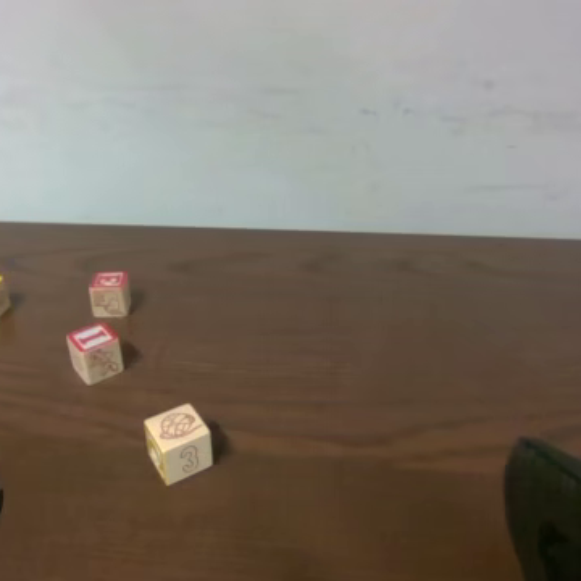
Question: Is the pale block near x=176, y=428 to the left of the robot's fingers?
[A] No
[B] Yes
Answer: B

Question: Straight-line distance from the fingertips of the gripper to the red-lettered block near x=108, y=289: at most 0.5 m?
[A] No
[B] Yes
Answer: B

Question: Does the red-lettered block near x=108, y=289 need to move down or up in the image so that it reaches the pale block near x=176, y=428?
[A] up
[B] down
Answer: B

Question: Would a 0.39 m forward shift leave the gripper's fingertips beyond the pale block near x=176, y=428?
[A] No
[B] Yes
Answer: B

